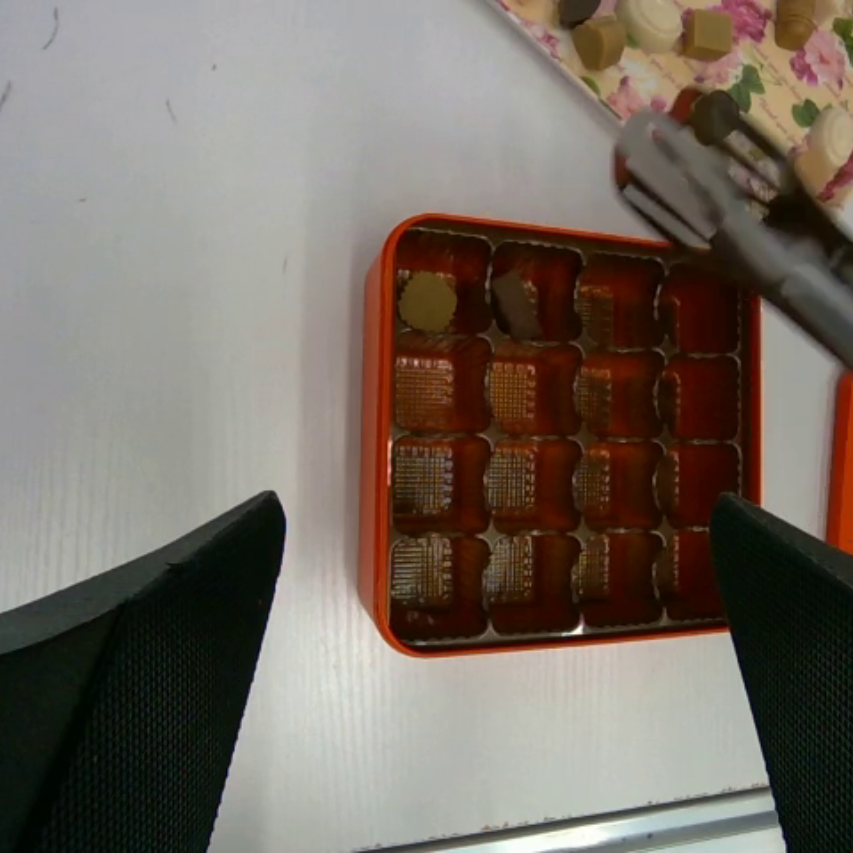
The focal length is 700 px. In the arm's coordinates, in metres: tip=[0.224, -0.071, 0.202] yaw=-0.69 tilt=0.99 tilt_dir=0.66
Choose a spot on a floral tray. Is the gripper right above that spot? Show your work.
Floral tray: pixel (784, 87)
Going straight down, the gripper lands at: (390, 501)
Offset right in the picture ≈ 0.237 m
Offset up in the picture ≈ 0.239 m
Picture right, in the arm's axes = (cos(yaw), sin(yaw)) = (cos(-0.69), sin(-0.69)) = (0.771, -0.637)
Picture up, in the arm's axes = (-sin(yaw), cos(yaw)) = (0.637, 0.771)
Move = offset right · picture right + offset up · picture up = 0.237 · (0.771, -0.637) + 0.239 · (0.637, 0.771) = (0.335, 0.033) m
Goal = tip + move = (0.224, -0.071) + (0.335, 0.033) = (0.559, -0.038) m
Distance to move = √(0.335² + 0.033²) = 0.337 m
Lined up (within 0.02 m)? 0.337 ≥ 0.02, so no
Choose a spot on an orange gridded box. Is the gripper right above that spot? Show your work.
Orange gridded box: pixel (542, 475)
Going straight down, the gripper lands at: (390, 501)
Offset right in the picture ≈ 0.080 m
Offset up in the picture ≈ 0.010 m
Picture right, in the arm's axes = (cos(yaw), sin(yaw)) = (cos(-0.69), sin(-0.69)) = (0.771, -0.637)
Picture up, in the arm's axes = (-sin(yaw), cos(yaw)) = (0.637, 0.771)
Move = offset right · picture right + offset up · picture up = 0.080 · (0.771, -0.637) + 0.010 · (0.637, 0.771) = (0.068, -0.043) m
Goal = tip + move = (0.224, -0.071) + (0.068, -0.043) = (0.292, -0.114) m
Distance to move = √(0.068² + (-0.043)²) = 0.080 m
Lined up (within 0.02 m)? 0.080 ≥ 0.02, so no
